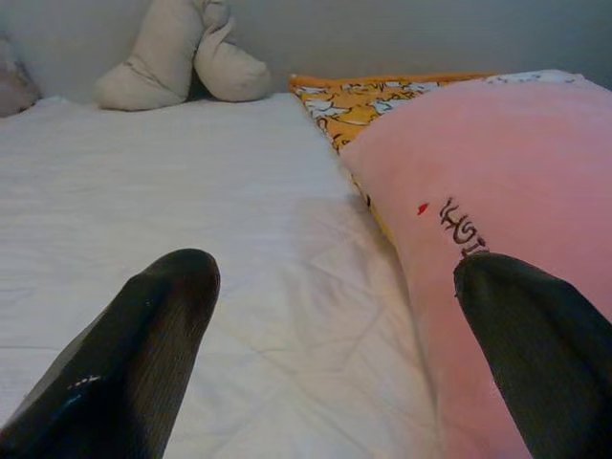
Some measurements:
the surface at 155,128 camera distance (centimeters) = 84.6
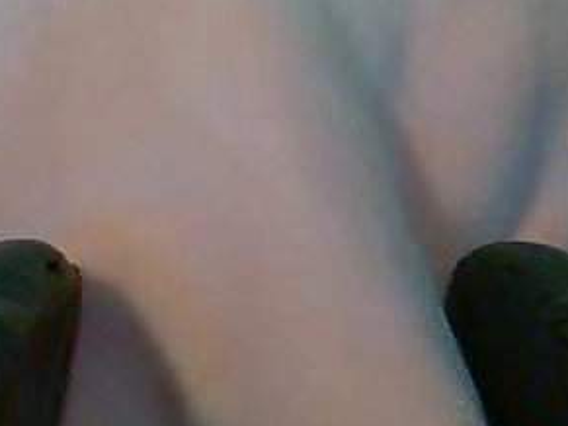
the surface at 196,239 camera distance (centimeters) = 9.8
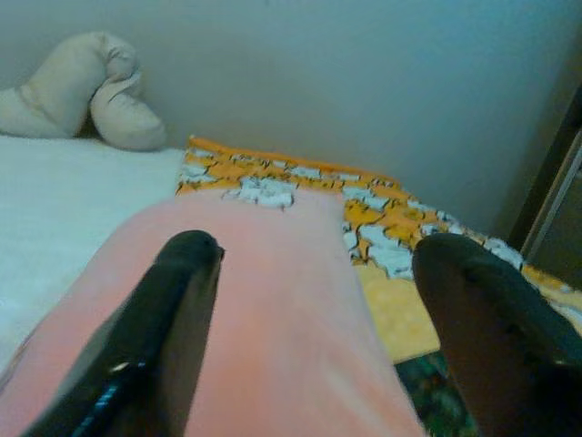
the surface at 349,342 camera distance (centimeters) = 21.8
